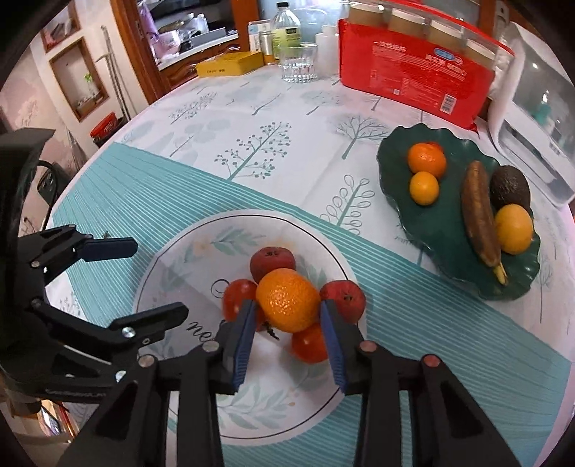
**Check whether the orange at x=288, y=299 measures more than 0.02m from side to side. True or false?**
True.

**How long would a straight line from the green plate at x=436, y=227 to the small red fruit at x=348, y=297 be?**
They're about 0.12m apart.

